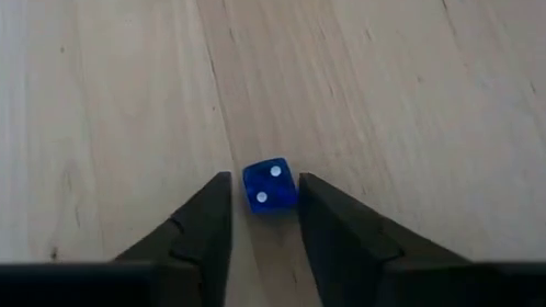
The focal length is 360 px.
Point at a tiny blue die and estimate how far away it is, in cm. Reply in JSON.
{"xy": [269, 186], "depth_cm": 10.2}
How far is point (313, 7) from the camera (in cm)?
12.3
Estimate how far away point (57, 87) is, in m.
0.128
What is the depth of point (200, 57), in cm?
12.4
